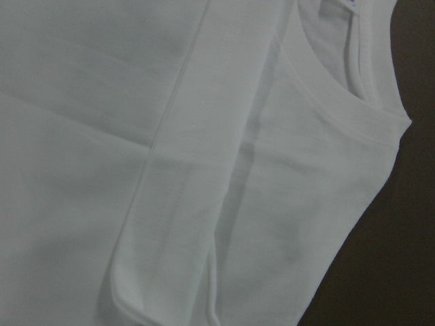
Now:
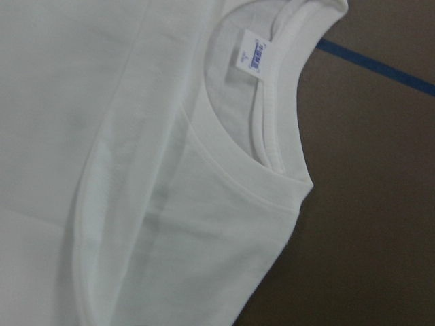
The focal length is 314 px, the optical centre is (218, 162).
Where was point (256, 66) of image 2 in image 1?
[352, 1]
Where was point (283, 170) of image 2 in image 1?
[380, 106]
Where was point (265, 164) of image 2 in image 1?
[363, 99]
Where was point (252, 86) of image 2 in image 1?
[346, 21]
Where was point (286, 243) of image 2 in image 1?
[386, 179]
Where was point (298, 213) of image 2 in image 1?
[398, 149]
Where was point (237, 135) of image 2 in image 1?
[334, 69]
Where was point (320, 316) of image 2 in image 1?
[422, 252]
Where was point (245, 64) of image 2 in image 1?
out of view
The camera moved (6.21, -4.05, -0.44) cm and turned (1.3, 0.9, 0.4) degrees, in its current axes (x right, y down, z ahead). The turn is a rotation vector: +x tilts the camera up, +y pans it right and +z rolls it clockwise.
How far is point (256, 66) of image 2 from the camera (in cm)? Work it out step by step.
Same point in image 1: (352, 1)
Lens distortion: small
Corrected for the turn = (352, 1) rotated by (-1.3, -0.9, -0.4) degrees = (344, 10)
Disparity in x = 344 - 256 = 88 px
Pixels from centre = 344 - 218 = 126 px
Depth = (focal length * move right - pixels from centre * move ahead) / disparity = (314 * 6.21 - 126 * (-0.44)) / 88 = (1949.94 - (-55.44)) / 88 = 2005.38 / 88 = 22.8 cm
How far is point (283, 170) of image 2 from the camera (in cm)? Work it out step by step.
Same point in image 1: (380, 106)
Lens distortion: small
Corrected for the turn = (380, 106) rotated by (-1.3, -0.9, -0.4) degrees = (373, 113)
Disparity in x = 373 - 283 = 90 px
Pixels from centre = 373 - 218 = 155 px
Depth = (focal length * move right - pixels from centre * move ahead) / disparity = (314 * 6.21 - 155 * (-0.44)) / 90 = (1949.94 - (-68.2)) / 90 = 2018.14 / 90 = 22.4 cm
